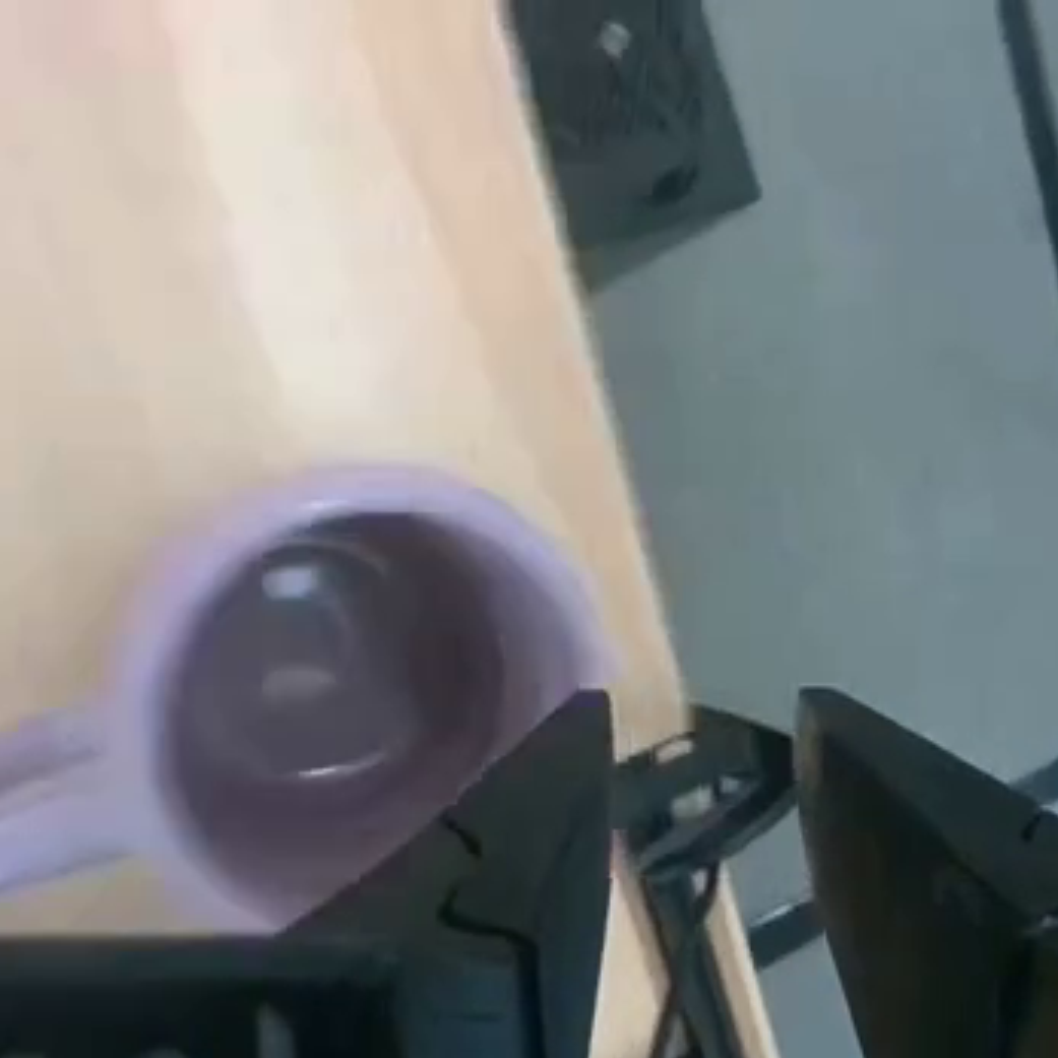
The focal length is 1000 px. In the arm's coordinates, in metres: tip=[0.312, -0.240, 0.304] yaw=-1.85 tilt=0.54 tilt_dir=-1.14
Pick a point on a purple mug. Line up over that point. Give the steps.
Purple mug: pixel (364, 635)
Going straight down, the gripper lands at: (389, 618)
Gap right in the picture ≈ -0.006 m
Gap up in the picture ≈ -0.004 m
Picture right, in the arm's axes = (cos(yaw), sin(yaw)) = (cos(-1.85), sin(-1.85)) = (-0.276, -0.961)
Picture up, in the arm's axes = (-sin(yaw), cos(yaw)) = (0.961, -0.276)
Move = gap right × picture right + gap up × picture up = -0.006 × (-0.276, -0.961) + (-0.004) × (0.961, -0.276) = (-0.002, 0.007) m
New position = tip + move = (0.312, -0.240) + (-0.002, 0.007) = (0.310, -0.233) m
Length of the move = √((-0.002)² + 0.007²) = 0.007 m
Lined up already (within 0.02 m)? 0.007 < 0.02, so yes
